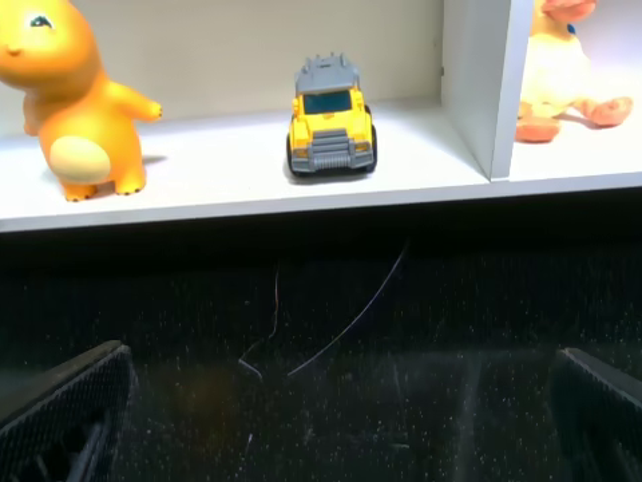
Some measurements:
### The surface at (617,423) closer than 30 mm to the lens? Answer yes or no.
no

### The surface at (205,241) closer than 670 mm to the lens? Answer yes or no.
yes

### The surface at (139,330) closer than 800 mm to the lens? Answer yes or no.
yes

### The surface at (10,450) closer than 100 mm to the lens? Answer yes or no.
yes

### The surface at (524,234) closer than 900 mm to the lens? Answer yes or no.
yes

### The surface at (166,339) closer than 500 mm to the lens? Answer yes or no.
yes

